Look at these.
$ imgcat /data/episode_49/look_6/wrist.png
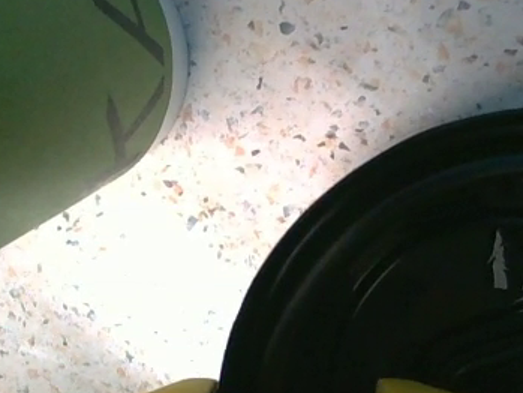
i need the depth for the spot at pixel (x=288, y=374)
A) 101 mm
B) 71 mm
A

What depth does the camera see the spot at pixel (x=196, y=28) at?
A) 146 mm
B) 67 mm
A

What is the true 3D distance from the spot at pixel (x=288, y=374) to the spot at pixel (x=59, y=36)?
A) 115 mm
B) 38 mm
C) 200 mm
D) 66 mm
D

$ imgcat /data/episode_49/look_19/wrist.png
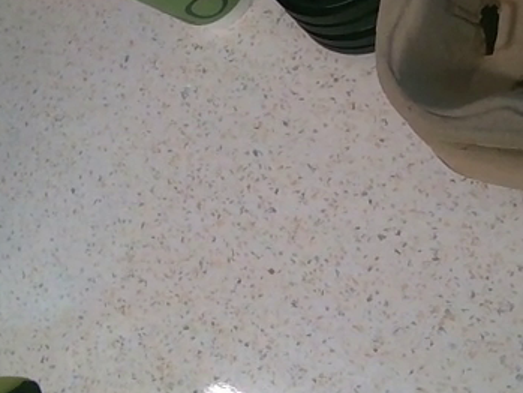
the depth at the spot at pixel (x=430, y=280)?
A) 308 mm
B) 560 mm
A

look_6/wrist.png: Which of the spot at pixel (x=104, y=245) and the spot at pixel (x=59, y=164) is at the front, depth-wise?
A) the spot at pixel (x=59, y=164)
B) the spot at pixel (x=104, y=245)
A

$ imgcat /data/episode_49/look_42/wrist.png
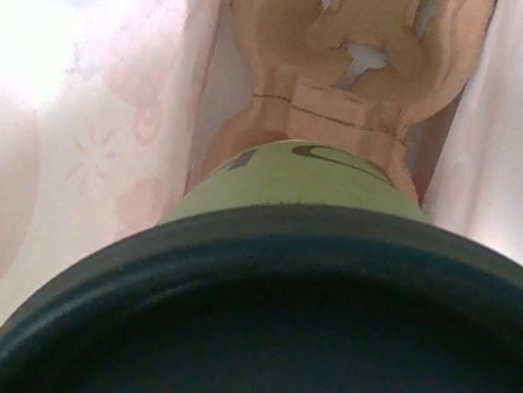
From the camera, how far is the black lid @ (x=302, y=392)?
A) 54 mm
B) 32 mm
A

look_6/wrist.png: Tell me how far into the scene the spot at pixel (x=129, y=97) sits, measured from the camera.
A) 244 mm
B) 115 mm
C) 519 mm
B

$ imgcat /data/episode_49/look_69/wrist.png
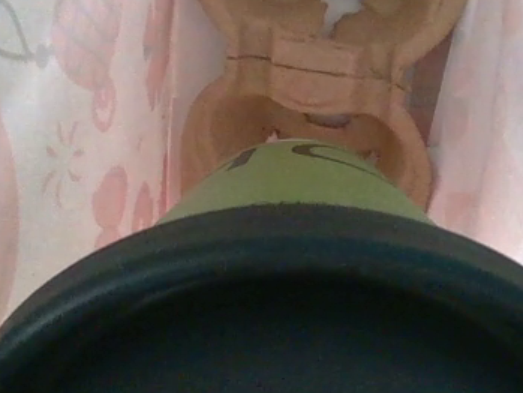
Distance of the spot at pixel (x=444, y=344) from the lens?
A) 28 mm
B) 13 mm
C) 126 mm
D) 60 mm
D

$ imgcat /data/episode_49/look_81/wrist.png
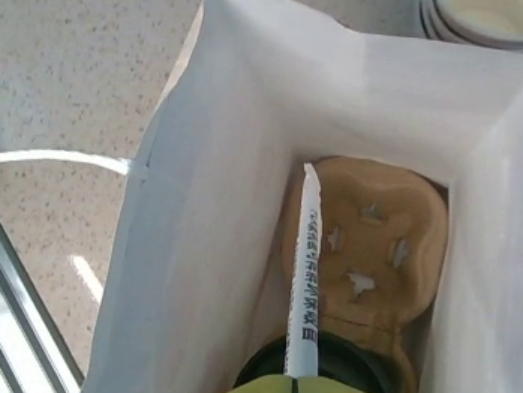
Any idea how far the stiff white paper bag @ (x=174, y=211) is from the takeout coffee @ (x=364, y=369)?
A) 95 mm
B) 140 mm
B

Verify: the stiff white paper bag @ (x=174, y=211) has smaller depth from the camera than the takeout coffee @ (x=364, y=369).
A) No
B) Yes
B

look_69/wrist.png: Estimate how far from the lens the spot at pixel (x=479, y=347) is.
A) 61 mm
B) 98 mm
A

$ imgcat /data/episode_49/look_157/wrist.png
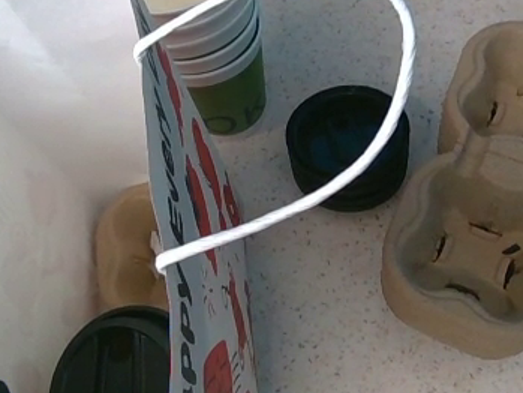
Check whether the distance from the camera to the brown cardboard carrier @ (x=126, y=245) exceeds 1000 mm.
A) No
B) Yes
A

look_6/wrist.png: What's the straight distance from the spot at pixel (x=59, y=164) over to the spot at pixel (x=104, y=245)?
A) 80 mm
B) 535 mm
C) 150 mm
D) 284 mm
A

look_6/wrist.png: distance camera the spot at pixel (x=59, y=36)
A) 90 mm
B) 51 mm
A

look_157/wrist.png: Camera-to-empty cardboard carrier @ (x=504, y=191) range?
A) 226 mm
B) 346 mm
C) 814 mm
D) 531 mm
B

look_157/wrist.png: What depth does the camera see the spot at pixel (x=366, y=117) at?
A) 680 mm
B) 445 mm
B

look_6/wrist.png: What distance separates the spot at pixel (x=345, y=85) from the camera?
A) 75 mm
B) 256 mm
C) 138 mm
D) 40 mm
C

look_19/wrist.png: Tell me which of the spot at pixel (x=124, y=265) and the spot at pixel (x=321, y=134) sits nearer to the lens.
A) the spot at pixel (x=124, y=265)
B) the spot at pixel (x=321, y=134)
B

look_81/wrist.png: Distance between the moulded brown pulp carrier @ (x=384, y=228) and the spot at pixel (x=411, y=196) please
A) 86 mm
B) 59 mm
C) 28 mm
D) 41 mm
D

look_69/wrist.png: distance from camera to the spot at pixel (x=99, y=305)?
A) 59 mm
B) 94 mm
A

